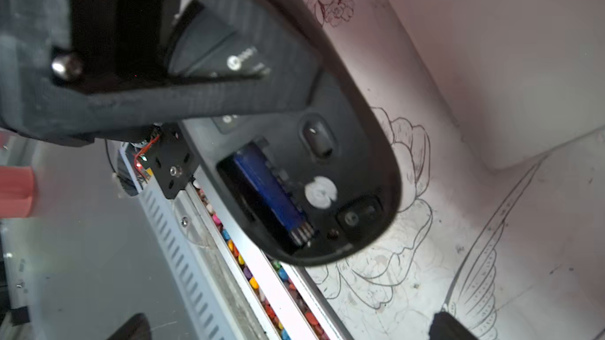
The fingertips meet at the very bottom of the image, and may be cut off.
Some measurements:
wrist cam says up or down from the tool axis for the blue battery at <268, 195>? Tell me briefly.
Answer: Shift up.
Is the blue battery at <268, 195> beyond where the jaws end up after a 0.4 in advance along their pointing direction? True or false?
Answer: True.
